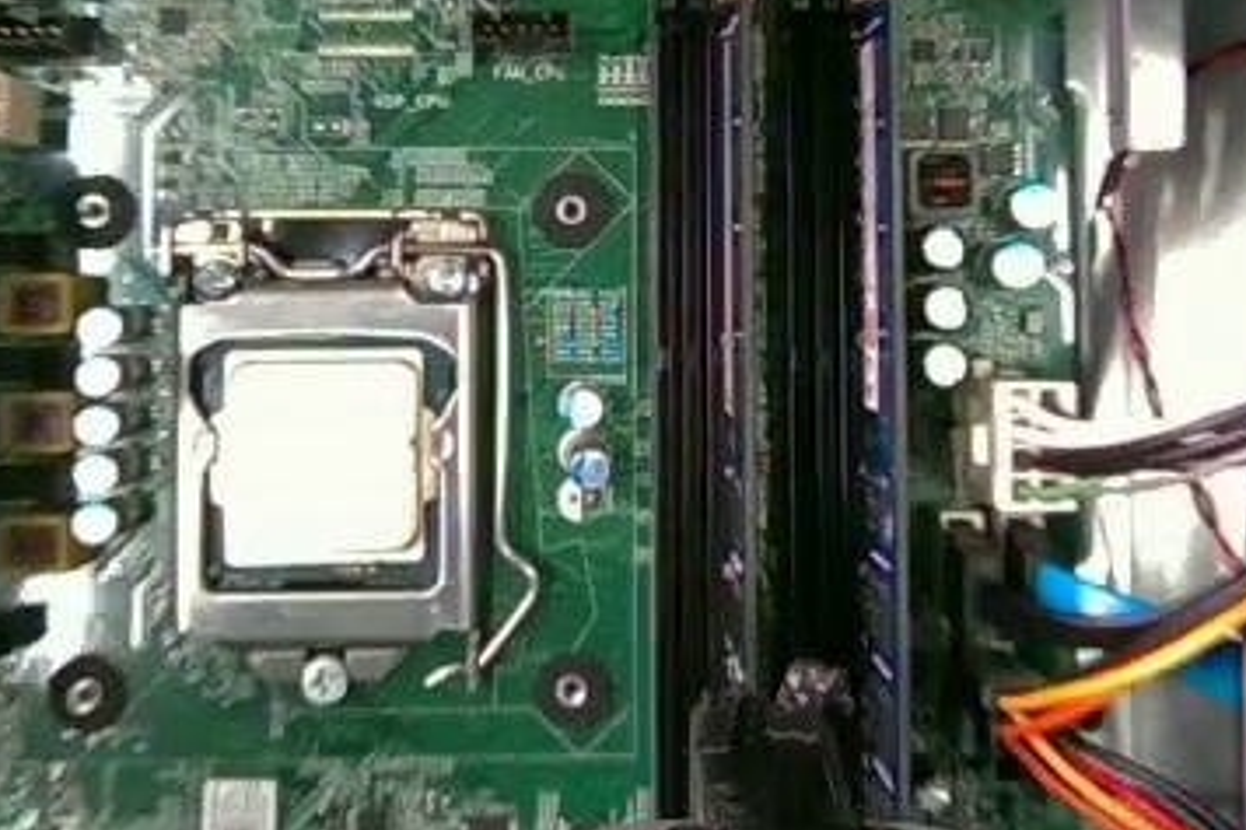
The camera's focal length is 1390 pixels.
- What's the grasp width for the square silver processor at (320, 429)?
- 31 millimetres.
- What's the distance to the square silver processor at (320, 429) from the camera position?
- 212 millimetres.
